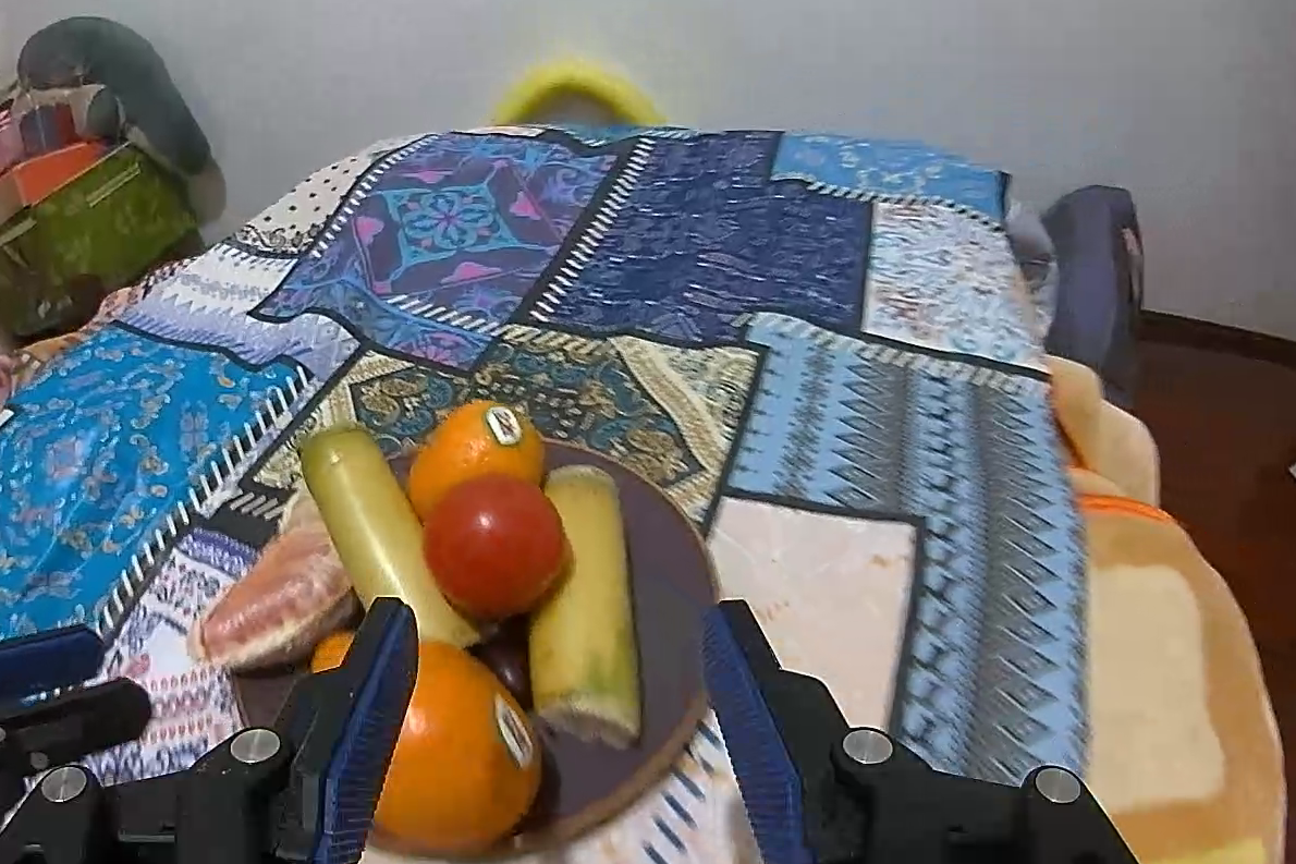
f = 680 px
Q1. If I'm looking through this camera, how far away is the red tomato? I need it in cm. Number only.
A1. 21.6

Q2. In this image, is the red tomato narrower than 10cm? True or false?
A2. true

